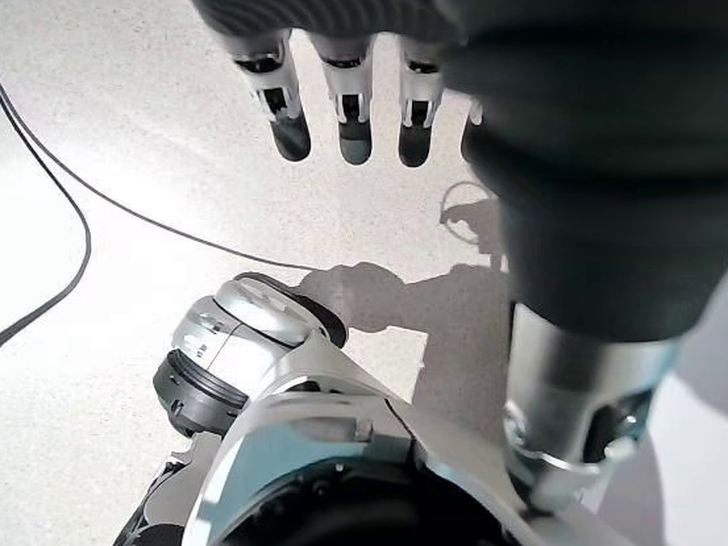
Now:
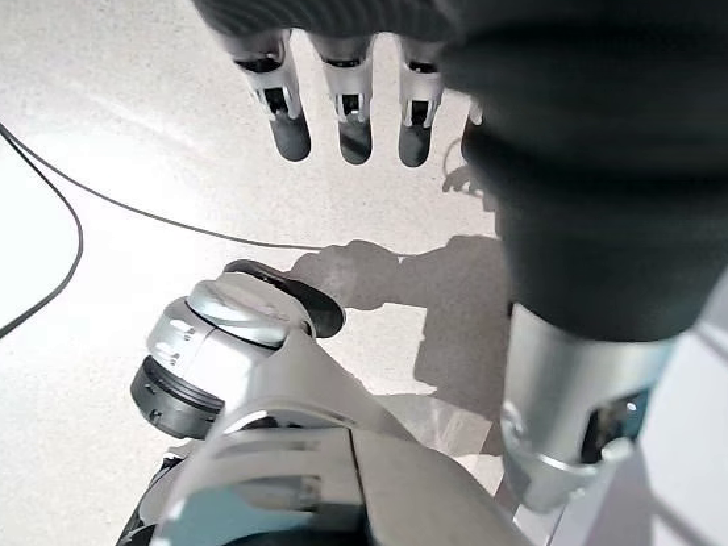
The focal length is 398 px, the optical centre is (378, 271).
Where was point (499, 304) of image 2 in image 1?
[500, 328]
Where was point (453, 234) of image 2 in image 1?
[456, 261]
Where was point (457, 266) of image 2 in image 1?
[460, 289]
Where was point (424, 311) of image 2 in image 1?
[426, 334]
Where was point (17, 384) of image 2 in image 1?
[16, 386]
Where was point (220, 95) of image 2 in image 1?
[242, 115]
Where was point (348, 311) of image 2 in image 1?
[351, 330]
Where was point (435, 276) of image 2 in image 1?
[438, 299]
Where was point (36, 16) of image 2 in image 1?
[74, 33]
